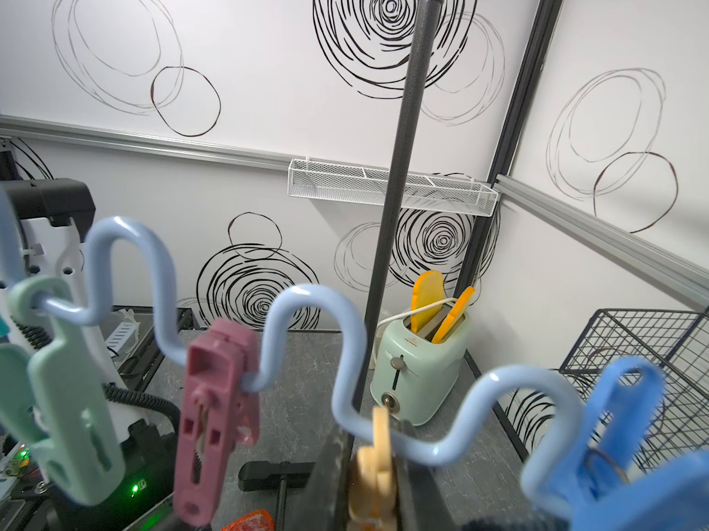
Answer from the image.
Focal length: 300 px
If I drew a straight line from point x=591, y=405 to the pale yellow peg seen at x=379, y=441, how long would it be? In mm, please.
Just about 54 mm.

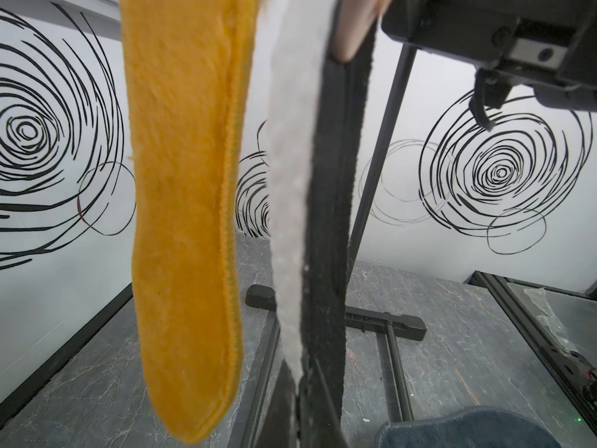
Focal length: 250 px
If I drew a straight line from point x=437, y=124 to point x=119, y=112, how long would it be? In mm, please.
Just about 587 mm.

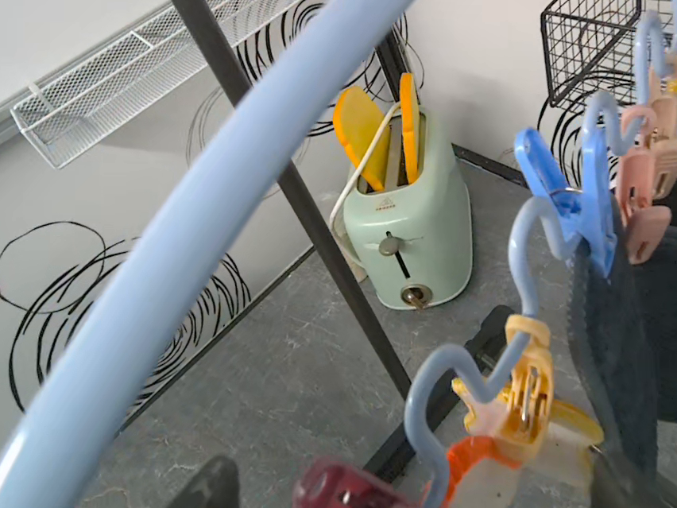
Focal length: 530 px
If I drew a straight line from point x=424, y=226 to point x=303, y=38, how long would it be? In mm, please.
Just about 555 mm.

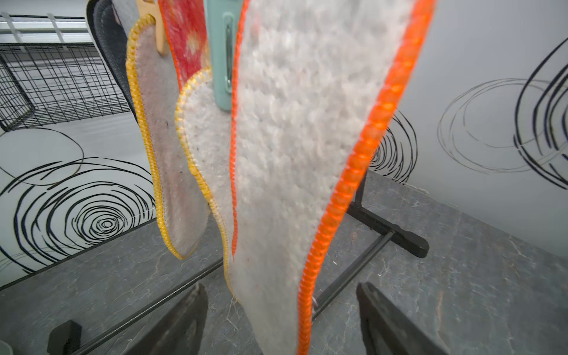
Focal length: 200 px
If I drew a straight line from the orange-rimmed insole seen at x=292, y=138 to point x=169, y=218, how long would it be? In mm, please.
Just about 180 mm.

